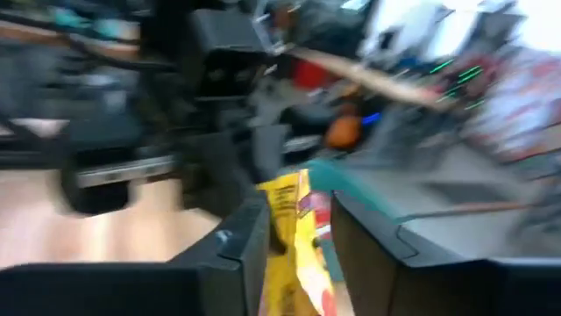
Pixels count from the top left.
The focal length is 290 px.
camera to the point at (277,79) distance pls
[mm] 4621
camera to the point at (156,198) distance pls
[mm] 436
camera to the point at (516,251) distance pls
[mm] 2357
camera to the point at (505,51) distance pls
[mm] 3527
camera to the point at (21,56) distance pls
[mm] 1238
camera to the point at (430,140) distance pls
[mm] 3374
